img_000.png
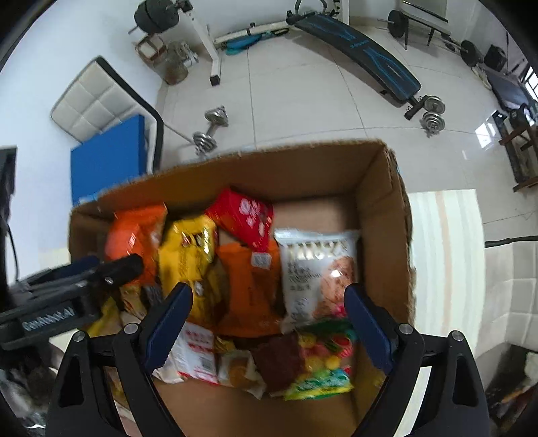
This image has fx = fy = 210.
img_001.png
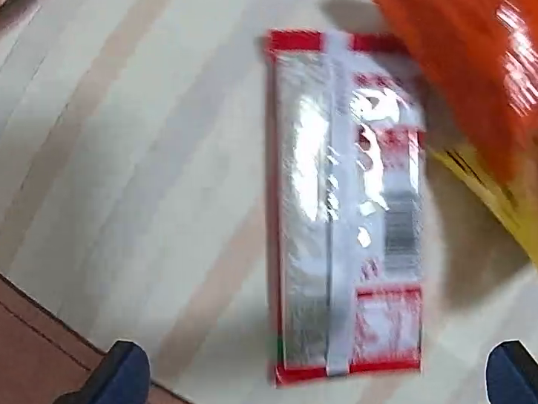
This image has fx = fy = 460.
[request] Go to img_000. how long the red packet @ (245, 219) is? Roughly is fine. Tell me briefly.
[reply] About 6 cm, I think.
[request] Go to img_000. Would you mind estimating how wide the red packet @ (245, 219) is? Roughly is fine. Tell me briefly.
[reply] About 4 cm, judging by the image.
